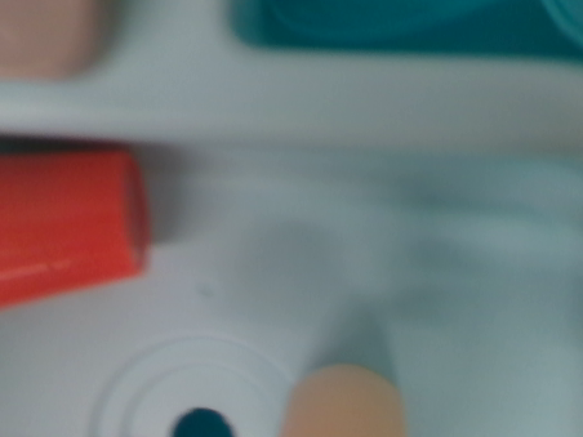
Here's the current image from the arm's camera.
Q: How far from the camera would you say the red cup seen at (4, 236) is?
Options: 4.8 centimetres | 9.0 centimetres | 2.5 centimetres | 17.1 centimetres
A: 17.1 centimetres
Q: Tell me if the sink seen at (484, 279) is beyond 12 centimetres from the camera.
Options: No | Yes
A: Yes
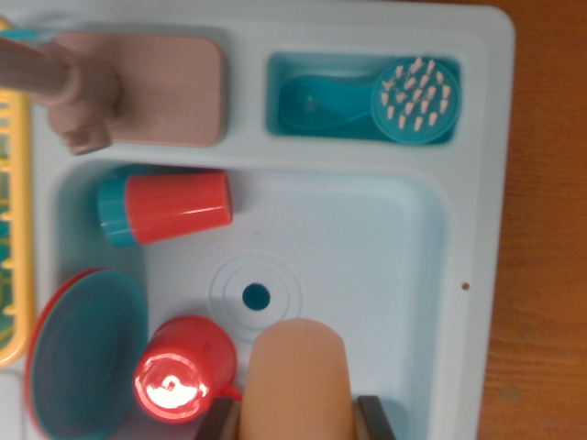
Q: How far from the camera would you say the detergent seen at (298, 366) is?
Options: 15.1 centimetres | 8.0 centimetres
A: 15.1 centimetres
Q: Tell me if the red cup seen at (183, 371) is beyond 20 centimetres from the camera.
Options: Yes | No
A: Yes
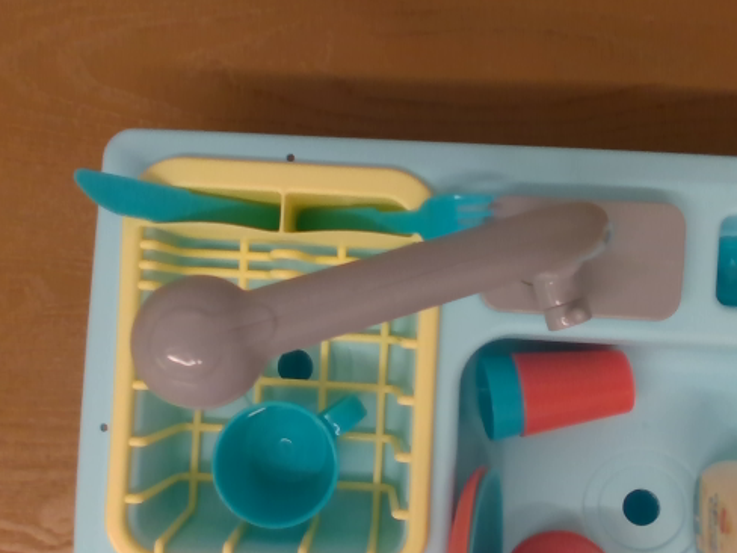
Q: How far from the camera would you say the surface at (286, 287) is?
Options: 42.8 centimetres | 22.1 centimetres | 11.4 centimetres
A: 22.1 centimetres
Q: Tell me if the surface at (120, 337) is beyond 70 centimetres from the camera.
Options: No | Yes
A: No
